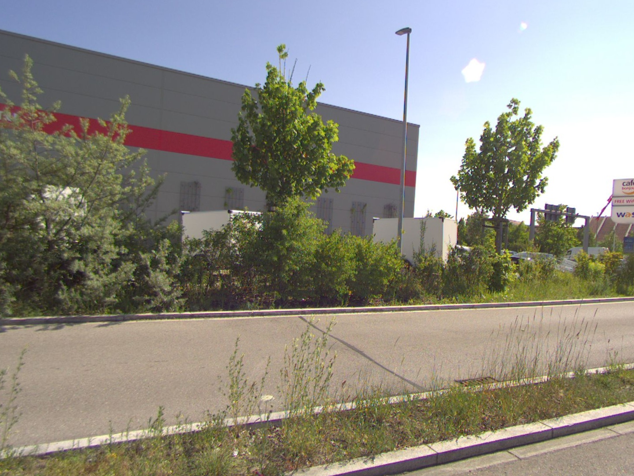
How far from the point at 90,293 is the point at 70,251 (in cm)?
106

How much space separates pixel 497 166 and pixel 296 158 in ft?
21.2

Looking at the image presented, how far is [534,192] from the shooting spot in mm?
12747

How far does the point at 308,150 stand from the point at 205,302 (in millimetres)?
3860

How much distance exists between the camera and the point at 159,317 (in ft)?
22.7

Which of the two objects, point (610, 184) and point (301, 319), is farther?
point (610, 184)

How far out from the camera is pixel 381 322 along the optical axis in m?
7.24

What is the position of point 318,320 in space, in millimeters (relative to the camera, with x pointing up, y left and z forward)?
(-1294, -20, 7099)

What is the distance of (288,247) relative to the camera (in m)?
8.83

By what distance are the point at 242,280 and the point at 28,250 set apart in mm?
4690

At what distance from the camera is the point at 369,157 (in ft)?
91.7

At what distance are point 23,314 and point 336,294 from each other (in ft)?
18.1

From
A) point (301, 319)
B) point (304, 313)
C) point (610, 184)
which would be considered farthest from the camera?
point (610, 184)

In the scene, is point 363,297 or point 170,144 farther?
point 170,144

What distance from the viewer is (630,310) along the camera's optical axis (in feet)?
30.6

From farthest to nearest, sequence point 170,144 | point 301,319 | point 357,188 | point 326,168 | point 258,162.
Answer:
point 357,188, point 170,144, point 258,162, point 326,168, point 301,319

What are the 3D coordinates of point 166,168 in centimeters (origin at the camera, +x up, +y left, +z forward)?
(342, 776, 2255)

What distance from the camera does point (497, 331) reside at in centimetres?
693

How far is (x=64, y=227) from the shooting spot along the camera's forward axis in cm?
756

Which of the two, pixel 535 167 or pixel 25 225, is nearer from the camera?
pixel 25 225

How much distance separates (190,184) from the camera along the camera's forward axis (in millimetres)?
23092

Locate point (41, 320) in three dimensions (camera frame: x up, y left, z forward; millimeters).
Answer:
(-1153, 3998, 6328)

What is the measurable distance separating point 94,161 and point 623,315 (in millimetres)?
10585
